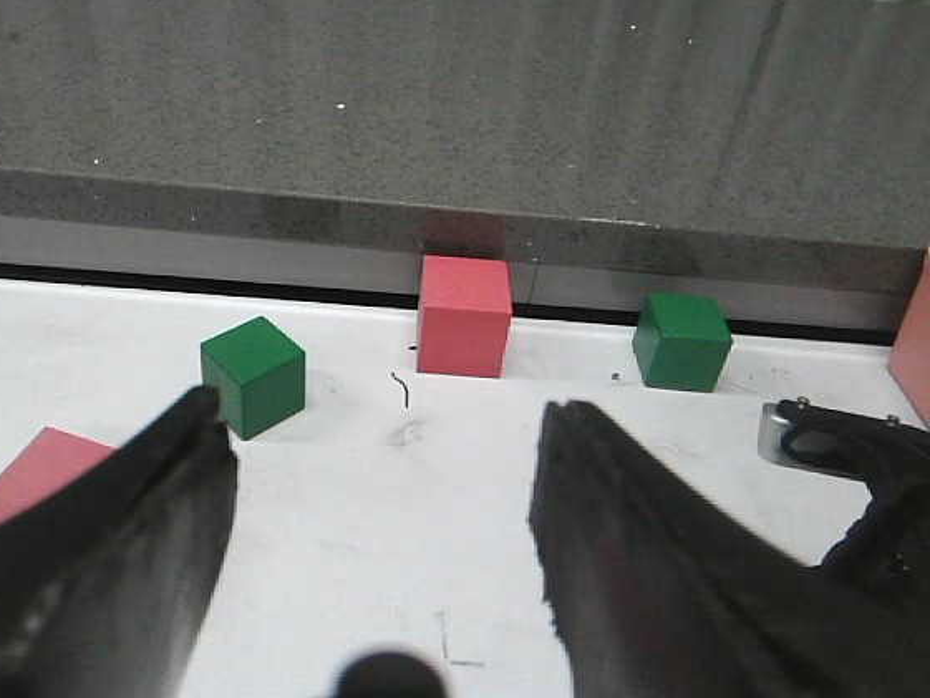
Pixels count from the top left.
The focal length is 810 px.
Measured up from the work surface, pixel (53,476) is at 58 mm.
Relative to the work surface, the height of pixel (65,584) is 318 mm.
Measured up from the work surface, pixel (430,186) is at 94 mm.
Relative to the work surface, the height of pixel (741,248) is 80 mm.
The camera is 381 mm above the work surface.
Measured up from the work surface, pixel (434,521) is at 0 mm.
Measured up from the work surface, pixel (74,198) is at 75 mm.
